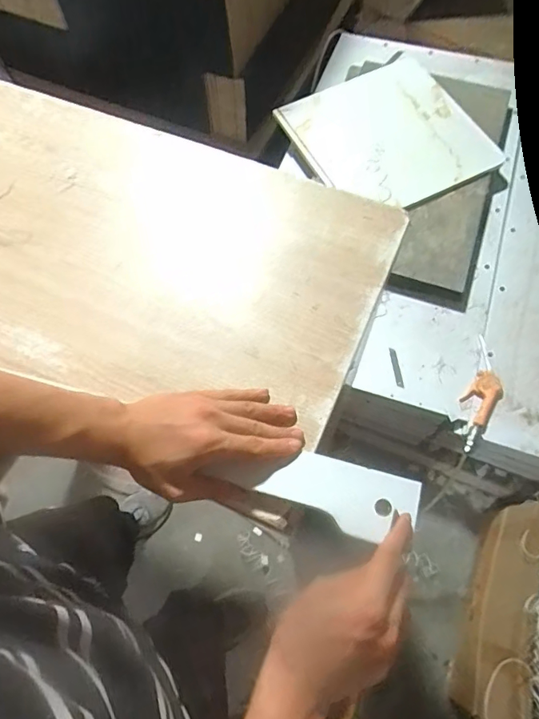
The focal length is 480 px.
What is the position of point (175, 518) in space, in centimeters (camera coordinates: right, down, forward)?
(-25.5, 43.1, 131.2)

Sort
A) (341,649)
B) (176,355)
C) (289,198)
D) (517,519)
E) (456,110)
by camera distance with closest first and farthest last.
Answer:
(341,649) < (176,355) < (289,198) < (517,519) < (456,110)

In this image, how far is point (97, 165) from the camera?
0.61m

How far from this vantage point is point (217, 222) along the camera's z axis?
0.57m

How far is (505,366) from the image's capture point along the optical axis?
107.0cm

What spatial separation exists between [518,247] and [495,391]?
41.5 cm

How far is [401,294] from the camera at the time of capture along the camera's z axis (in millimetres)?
1148

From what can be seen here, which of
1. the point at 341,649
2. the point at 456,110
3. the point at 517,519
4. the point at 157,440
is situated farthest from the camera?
the point at 456,110

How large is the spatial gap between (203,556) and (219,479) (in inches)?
37.13

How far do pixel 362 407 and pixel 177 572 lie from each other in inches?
25.55

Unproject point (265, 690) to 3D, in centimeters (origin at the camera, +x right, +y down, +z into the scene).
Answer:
(-0.3, 23.2, 33.9)

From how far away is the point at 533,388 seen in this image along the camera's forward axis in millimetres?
1054

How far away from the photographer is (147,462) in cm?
40.9

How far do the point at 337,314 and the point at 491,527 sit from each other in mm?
885

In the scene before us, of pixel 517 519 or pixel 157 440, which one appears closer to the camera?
pixel 157 440

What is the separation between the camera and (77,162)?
2.014 ft

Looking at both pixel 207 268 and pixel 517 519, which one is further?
pixel 517 519

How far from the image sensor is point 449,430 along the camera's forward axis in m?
1.12

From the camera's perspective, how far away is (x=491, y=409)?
3.364 ft

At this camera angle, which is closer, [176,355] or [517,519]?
[176,355]

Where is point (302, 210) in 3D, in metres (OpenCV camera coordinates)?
(0.039, -0.175, 0.570)

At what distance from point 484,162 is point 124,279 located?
1037 mm

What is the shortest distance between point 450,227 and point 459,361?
0.33 m
